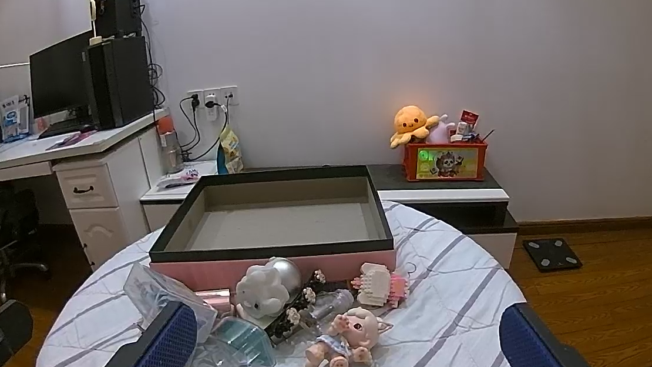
Question: Which one is farther, camera-wise: the figurine seen at column 354, row 332 or the box seen at column 446, row 162? Tell me briefly.
Answer: Looks like the box.

Question: What's the actual width across the box seen at column 446, row 162 in mm? Tell me briefly.
Answer: Roughly 152 mm.

